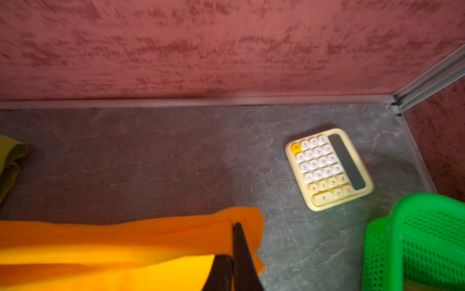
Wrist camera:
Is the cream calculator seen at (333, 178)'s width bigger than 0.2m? no
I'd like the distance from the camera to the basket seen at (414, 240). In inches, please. around 10.5in
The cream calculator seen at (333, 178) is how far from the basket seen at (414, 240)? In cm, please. around 15.0cm
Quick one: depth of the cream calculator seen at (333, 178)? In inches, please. around 11.6in
